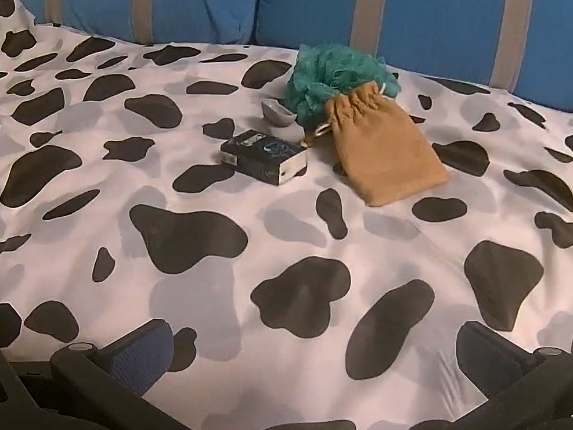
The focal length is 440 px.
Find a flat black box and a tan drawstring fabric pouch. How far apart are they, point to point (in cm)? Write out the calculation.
Flat black box: at (265, 162), depth ≈ 39.8 cm
Tan drawstring fabric pouch: at (384, 150), depth ≈ 41.7 cm
Offset across the image ≈ 11.4 cm
Depth offset = 41.7 − 39.8 = 1.9 cm
Total distance = √(offset across the image² + depth offset²) = √(11.4² + 1.9²) = 11.6 cm
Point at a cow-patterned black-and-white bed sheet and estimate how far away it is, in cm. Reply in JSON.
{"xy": [381, 258], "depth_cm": 33.8}
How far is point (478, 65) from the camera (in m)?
0.593
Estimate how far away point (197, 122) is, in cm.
49.2
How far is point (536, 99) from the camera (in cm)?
59.4
